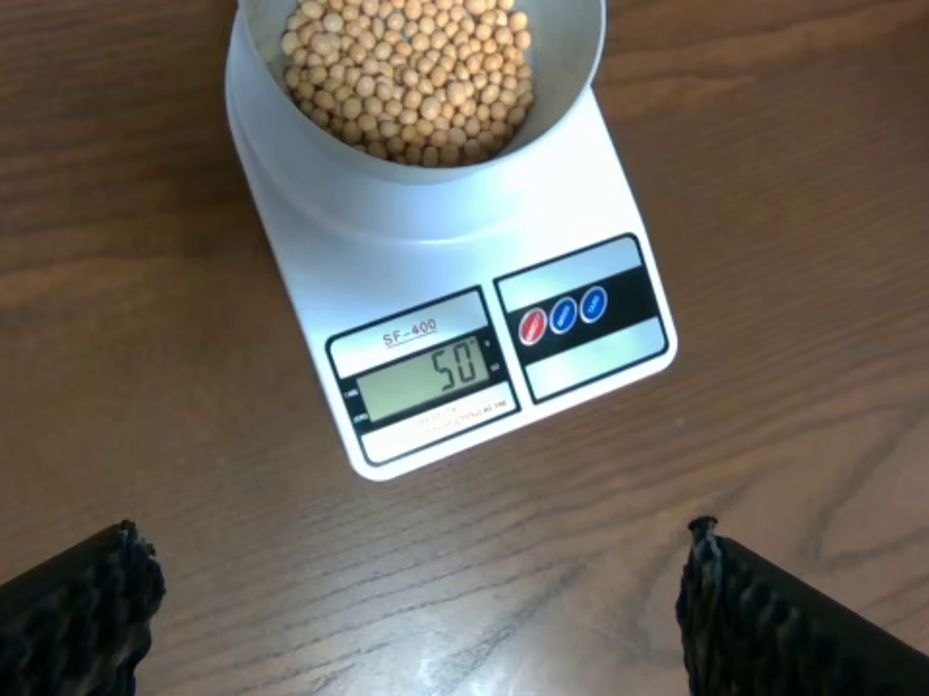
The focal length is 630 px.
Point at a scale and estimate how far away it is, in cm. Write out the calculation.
Pixel: (473, 283)
Endpoints: (278, 259), (611, 139)
Size in the image = √((611 - 278)² + (259 - 139)²) = 354 px
True size ≈ 15.1 cm
Distance = focal length · true size / size in the image = 630 · 15.1 / 354 = 26.9 cm
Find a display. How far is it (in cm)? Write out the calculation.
Pixel: (444, 370)
Endpoints: (364, 400), (482, 356)
Size in the image = √((482 - 364)² + (400 - 356)²) = 126 px
True size ≈ 5.1 cm
Distance = focal length · true size / size in the image = 630 · 5.1 / 126 = 25.5 cm
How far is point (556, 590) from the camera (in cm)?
27.4
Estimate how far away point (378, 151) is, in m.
0.226
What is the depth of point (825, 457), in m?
0.300
